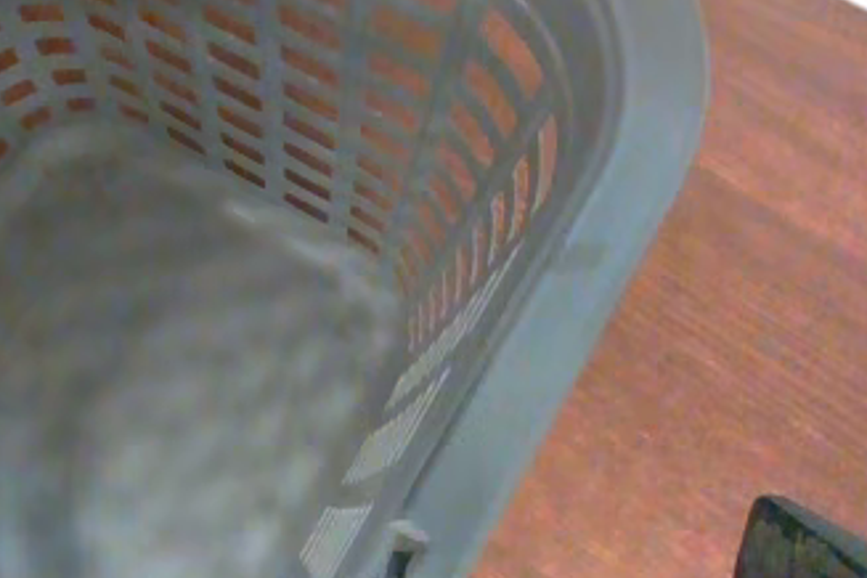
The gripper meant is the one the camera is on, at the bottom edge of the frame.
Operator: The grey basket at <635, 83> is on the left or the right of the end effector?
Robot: Right
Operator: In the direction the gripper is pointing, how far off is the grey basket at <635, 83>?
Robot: Approximately 0.108 meters
